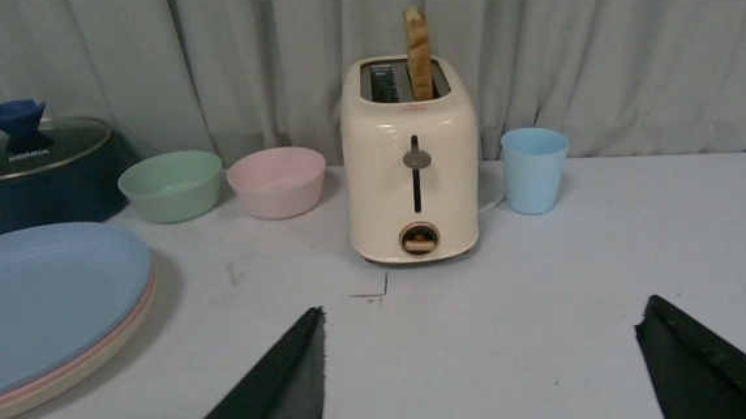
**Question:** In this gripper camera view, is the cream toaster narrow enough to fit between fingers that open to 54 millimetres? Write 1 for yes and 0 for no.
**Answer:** 0

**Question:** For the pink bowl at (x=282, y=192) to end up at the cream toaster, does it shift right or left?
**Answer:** right

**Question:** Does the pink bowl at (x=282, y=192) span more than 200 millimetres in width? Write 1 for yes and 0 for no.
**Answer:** 0

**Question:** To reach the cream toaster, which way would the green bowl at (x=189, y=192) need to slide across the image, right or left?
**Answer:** right

